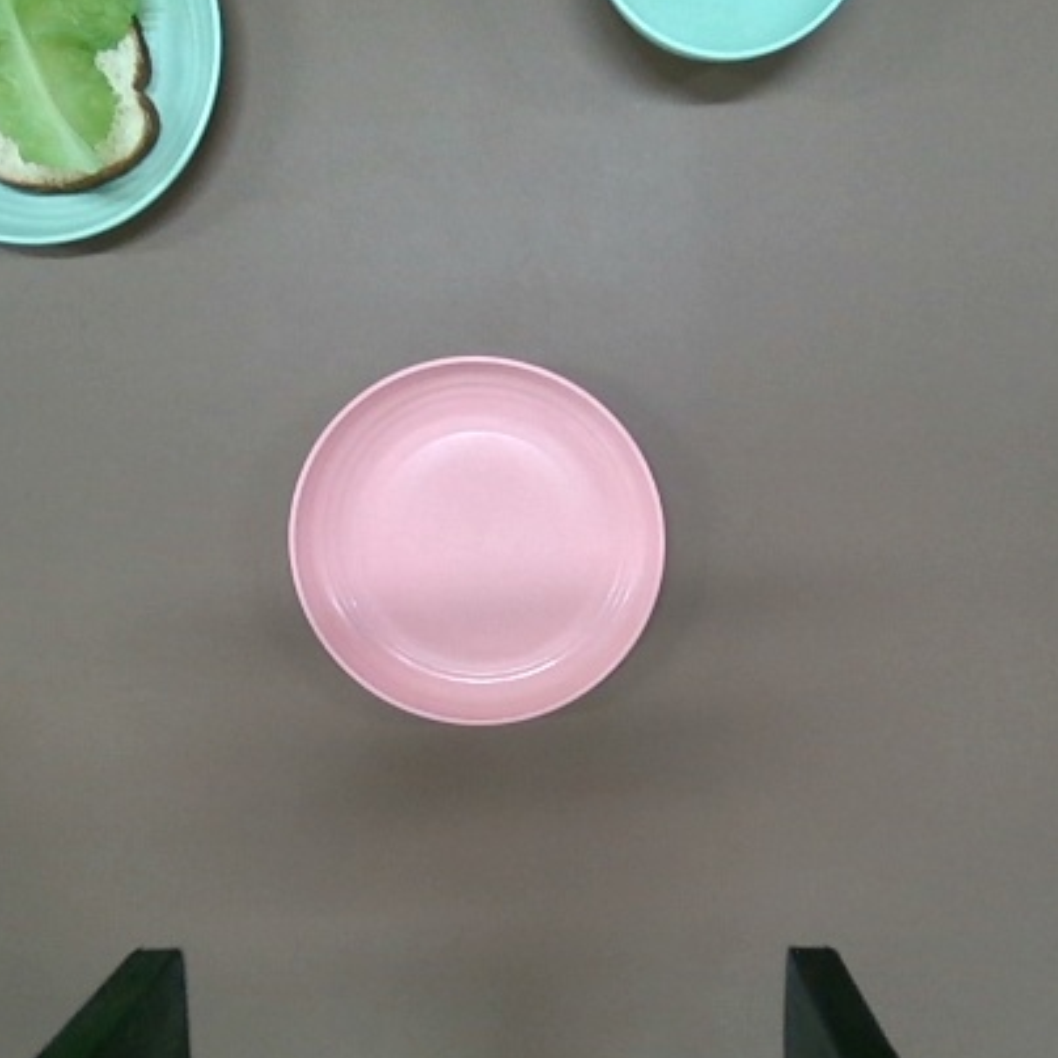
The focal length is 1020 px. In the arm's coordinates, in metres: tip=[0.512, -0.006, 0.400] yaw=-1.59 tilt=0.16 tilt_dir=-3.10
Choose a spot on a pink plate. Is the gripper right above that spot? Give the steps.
Pink plate: at (477, 535)
Going straight down, the gripper lands at: (524, 522)
Error right in the image ~ -0.026 m
Error up in the image ~ -0.006 m
Image right, in the arm's axes = (cos(yaw), sin(yaw)) = (cos(-1.59), sin(-1.59)) = (-0.019, -1.000)
Image up, in the arm's axes = (-sin(yaw), cos(yaw)) = (1.000, -0.019)
Move = error right * image right + error up * image up = -0.026 * (-0.019, -1.000) + (-0.006) * (1.000, -0.019) = (-0.006, 0.026) m
Goal = tip + move = (0.512, -0.006) + (-0.006, 0.026) = (0.506, 0.020) m
Distance to move = sqrt((-0.006)**2 + 0.026**2) = 0.027 m
Lined up (within 0.02 m)? 0.027 >= 0.02, so no
